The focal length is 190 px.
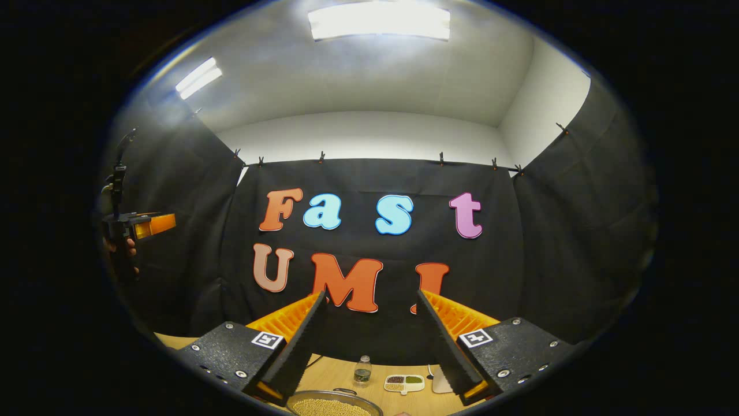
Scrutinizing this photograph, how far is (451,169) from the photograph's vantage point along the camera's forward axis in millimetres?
789

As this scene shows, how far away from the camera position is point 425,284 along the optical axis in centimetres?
65.9

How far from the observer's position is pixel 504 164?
4.924 ft

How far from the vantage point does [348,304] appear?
2.227ft

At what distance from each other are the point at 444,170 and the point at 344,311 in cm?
81.1

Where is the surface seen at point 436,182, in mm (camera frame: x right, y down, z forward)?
(311, -219, 779)

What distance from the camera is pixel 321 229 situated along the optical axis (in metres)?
0.80

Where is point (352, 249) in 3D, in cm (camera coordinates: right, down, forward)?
(-5.0, 10.2, 73.8)

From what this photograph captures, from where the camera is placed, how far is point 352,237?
754mm

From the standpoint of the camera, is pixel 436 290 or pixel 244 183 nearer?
pixel 436 290

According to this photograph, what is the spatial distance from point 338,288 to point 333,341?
0.898 feet

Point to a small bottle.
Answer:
(362, 371)

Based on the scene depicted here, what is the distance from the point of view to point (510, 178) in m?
0.75

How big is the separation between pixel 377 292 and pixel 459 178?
0.66 metres

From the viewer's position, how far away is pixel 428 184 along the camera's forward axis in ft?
2.56

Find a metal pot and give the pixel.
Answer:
[332,404]

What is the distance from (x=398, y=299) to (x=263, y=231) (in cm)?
71.0

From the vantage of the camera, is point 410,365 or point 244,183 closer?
point 410,365
